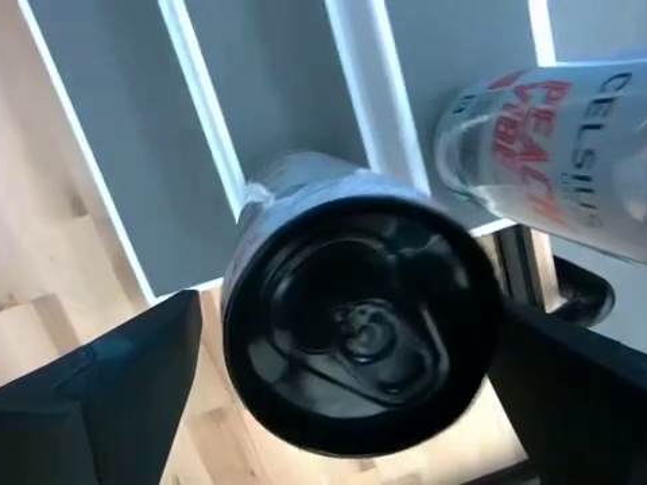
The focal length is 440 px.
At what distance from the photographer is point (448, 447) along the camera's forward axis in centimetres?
37.9

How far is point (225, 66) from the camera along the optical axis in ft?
0.703

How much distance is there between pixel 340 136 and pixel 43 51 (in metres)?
0.170

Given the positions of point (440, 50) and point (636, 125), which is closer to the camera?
point (636, 125)

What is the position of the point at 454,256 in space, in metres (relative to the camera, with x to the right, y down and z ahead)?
(0.026, 0.003, 0.089)

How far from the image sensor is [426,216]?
87mm

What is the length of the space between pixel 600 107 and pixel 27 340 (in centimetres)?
35.8

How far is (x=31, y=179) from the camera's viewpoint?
282 mm

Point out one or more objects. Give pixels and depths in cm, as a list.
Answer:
- black-topped can (361, 324): 9.1 cm

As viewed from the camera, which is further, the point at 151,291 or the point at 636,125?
the point at 151,291

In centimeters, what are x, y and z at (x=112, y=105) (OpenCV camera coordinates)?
(-12.0, -7.8, 24.4)

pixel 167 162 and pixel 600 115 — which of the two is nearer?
pixel 600 115

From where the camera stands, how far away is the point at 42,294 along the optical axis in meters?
0.300

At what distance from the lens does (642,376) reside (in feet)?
0.218

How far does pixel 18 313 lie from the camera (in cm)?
30.0

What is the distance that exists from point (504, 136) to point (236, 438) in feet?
1.013

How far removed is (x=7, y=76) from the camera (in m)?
0.266

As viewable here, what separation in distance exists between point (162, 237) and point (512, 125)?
20.5 cm
